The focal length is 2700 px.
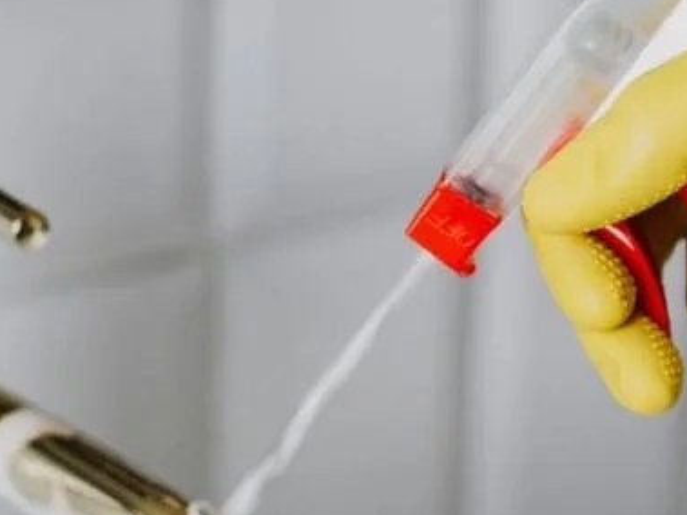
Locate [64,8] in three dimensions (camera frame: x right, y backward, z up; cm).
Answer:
(-7, -73, 7)

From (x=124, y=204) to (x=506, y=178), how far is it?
0.70 ft

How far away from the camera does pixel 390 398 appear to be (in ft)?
2.73

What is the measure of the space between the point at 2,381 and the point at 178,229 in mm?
68

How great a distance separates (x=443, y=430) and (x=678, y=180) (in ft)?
1.09

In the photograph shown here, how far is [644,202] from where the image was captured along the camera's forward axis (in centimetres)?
53

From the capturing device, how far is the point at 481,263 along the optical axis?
2.76 feet

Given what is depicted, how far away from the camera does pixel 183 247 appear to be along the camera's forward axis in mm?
772

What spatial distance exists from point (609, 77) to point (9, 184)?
8.9 inches

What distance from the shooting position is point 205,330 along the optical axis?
0.79 metres

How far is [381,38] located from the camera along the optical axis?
2.61 feet

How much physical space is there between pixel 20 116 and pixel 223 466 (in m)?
0.13

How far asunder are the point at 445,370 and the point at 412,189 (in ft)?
0.20

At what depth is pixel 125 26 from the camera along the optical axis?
74 cm

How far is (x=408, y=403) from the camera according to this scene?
2.75 feet

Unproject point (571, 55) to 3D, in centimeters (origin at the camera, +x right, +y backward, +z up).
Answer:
(5, -56, 4)

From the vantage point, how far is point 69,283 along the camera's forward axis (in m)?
0.75

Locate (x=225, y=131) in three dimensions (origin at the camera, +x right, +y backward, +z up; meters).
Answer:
(-0.03, -0.77, 0.04)
